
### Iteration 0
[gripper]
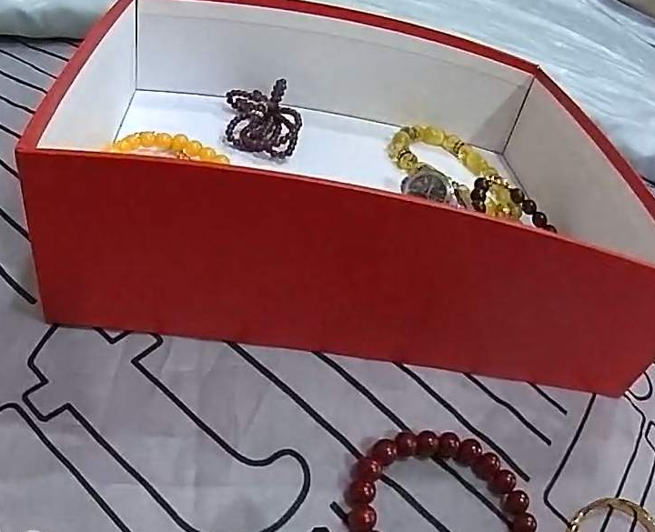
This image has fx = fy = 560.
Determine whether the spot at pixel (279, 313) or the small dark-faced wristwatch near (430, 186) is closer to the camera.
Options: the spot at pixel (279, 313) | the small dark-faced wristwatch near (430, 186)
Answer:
the spot at pixel (279, 313)

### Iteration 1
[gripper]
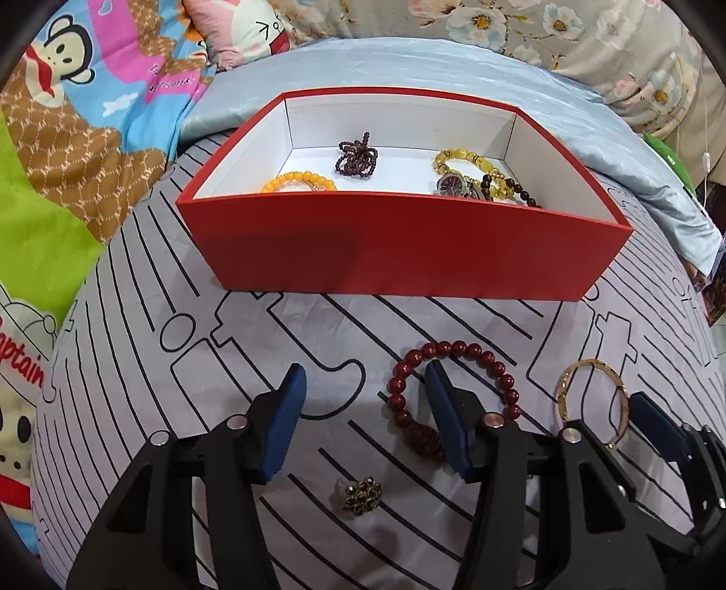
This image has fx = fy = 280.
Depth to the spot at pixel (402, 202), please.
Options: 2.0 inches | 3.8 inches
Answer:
3.8 inches
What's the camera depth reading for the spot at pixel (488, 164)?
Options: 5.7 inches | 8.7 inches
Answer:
8.7 inches
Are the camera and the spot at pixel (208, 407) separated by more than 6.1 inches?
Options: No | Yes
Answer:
No

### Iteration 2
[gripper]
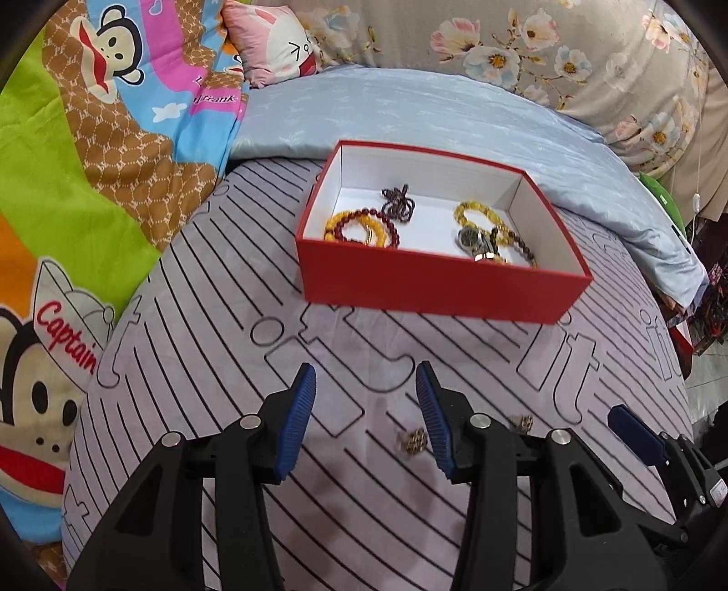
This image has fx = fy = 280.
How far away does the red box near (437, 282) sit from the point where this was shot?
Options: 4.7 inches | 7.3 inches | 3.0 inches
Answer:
7.3 inches
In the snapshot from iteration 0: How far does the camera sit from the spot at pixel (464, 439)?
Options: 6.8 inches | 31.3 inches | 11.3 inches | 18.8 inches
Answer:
6.8 inches

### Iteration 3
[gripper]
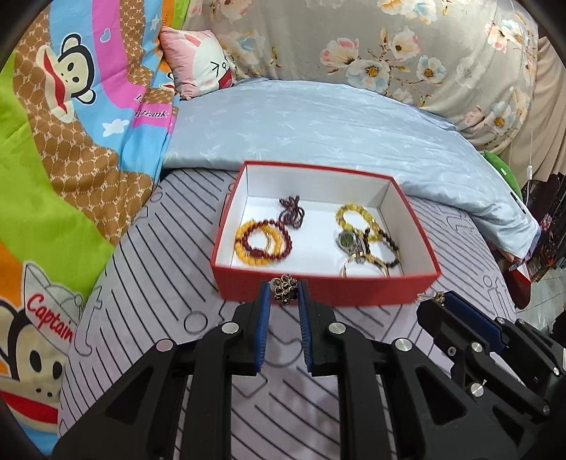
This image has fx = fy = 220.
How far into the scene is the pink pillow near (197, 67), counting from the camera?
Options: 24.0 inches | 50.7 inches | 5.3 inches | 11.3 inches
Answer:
24.0 inches
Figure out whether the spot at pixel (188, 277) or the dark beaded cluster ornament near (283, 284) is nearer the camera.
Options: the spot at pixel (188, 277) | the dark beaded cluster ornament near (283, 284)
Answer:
the dark beaded cluster ornament near (283, 284)
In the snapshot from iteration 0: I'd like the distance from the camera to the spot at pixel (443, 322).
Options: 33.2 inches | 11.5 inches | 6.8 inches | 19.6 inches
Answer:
6.8 inches
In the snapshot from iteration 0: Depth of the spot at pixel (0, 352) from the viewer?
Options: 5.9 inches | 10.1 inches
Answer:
5.9 inches
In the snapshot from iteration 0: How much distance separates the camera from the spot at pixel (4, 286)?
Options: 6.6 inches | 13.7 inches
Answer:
6.6 inches
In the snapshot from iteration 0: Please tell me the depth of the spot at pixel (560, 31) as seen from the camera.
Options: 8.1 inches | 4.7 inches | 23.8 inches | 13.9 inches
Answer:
23.8 inches
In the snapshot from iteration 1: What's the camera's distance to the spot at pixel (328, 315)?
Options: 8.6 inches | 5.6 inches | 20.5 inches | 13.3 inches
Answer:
5.6 inches
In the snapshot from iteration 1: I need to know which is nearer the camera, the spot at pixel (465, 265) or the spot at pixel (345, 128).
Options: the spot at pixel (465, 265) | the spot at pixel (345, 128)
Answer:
the spot at pixel (465, 265)
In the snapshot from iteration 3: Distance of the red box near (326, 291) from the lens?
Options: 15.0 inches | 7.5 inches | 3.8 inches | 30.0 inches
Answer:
7.5 inches
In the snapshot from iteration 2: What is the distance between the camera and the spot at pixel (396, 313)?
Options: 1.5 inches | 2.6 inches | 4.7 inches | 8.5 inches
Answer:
8.5 inches
